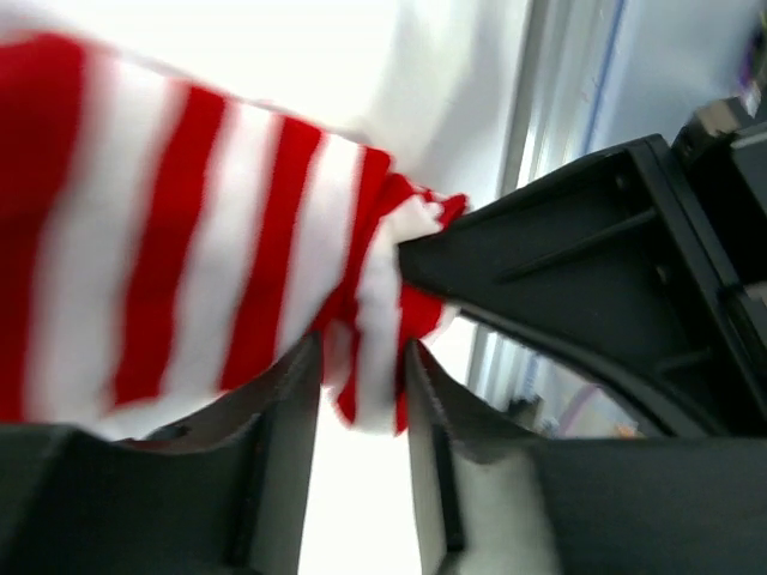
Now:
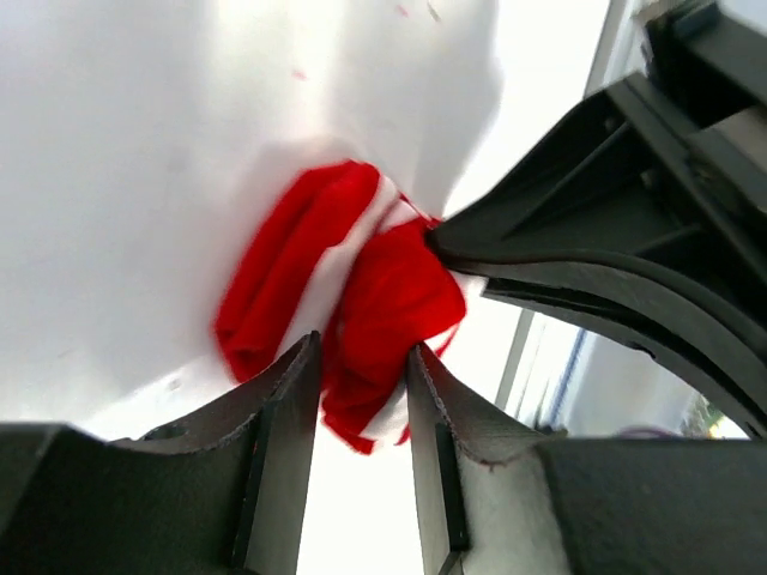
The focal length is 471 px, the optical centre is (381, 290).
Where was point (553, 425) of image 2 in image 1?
[527, 397]
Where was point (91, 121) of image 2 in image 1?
out of view
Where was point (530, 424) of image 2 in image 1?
[506, 401]
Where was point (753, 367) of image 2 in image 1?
on the gripper
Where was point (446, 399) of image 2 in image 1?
on the gripper
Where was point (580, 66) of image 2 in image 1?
[510, 57]
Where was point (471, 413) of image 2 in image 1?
on the gripper
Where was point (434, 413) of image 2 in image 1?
on the gripper
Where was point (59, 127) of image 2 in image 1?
out of view
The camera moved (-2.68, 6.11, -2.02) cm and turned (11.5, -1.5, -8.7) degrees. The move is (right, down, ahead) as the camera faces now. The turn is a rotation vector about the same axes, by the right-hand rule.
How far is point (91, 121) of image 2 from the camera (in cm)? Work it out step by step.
Match in image 1: out of view, so can't triangulate
Estimated depth ~ 10.6 cm
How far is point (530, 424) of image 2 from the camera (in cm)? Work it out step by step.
Match in image 1: (506, 401)
Lens distortion: small
Without the rotation = (506, 401) rotated by (-11.5, 1.5, 8.7) degrees = (502, 529)
Disparity in y = 529 - 424 = 105 px
Pixels from centre = 529 - 290 = 239 px
Depth = (focal length * move down - pixels from centre * move ahead) / disparity = (471 * 6.11 - 239 * (-2.02)) / 105 = (2877.81 - (-482.78)) / 105 = 3360.59 / 105 = 32.0 cm
